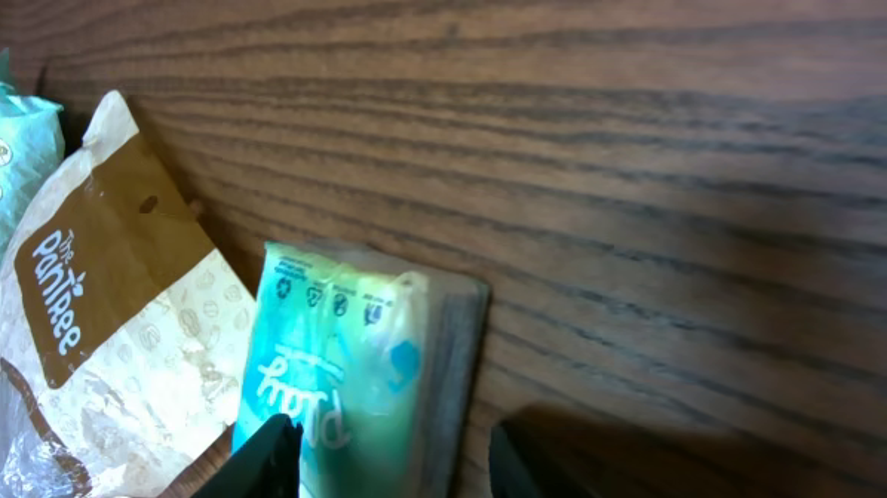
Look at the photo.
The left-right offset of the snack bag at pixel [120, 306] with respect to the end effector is 9 centimetres left.
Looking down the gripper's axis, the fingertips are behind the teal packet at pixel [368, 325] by 1 centimetre.
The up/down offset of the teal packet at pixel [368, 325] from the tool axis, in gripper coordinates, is 2 centimetres up.
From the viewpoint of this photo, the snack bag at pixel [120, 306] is 15 centimetres away.
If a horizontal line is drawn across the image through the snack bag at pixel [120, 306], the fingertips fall below it.
